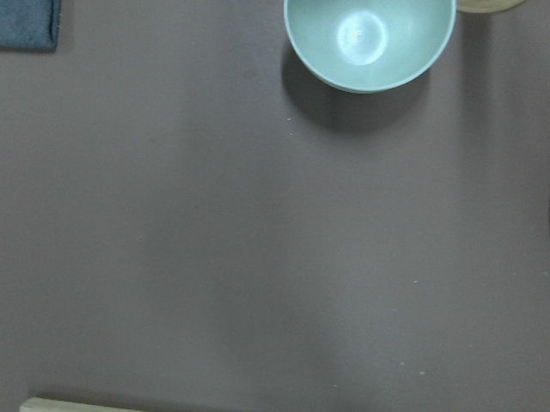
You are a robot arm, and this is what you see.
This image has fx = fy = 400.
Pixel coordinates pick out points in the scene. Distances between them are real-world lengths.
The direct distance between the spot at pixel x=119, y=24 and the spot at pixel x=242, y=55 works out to thirteen centimetres.
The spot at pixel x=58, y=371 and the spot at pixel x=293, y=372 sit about twenty-three centimetres from each other.
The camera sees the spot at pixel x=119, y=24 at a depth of thirty-eight centimetres.
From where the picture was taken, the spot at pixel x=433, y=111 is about thirty-six centimetres away.
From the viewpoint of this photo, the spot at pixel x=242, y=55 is thirty-seven centimetres away.
